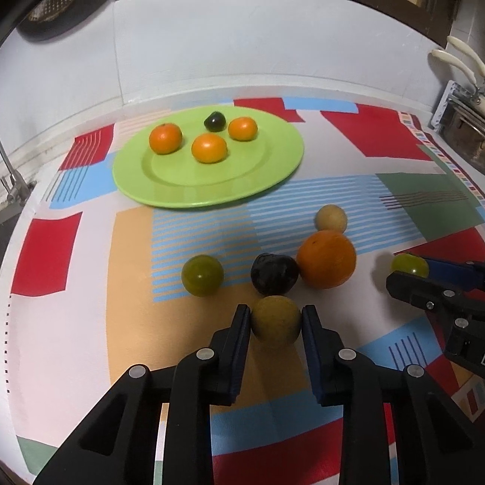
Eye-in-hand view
If a spotlight sweeping sideways lit the green fruit located at 202,273 first and then the orange fruit located at 327,258, which way was it moving, right or left? -> Right.
If paper is unrolled rightward across the image from beyond both, which of the green fruit located at 202,273 or the orange fruit located at 327,258 vanishes under it second? -> The orange fruit.
